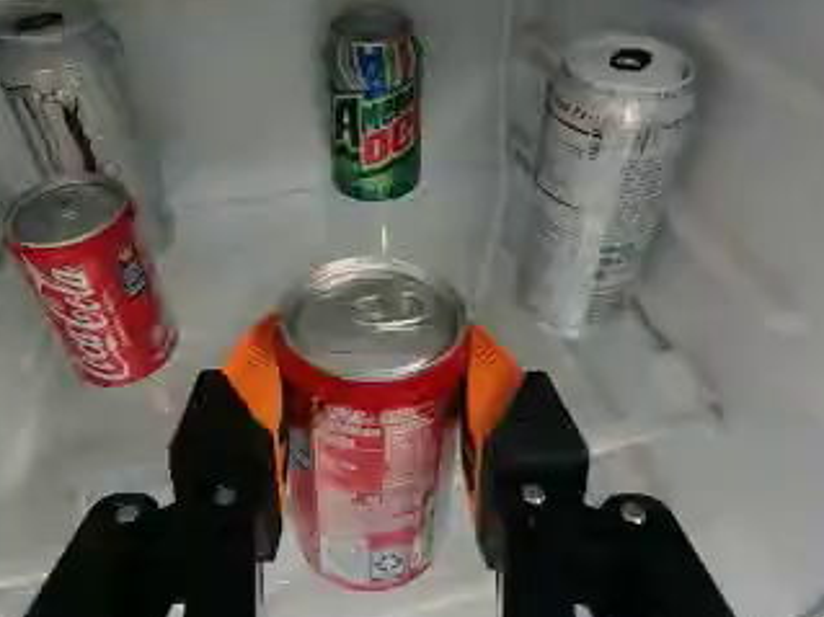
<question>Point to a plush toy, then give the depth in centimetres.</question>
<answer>plush toy not visible</answer>
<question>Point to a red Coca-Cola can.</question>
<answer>(x=94, y=285)</answer>
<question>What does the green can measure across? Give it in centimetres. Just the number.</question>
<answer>6.1</answer>
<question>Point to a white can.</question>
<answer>(x=605, y=187)</answer>
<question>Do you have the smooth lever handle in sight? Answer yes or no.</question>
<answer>no</answer>
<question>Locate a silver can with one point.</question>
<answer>(x=60, y=94)</answer>
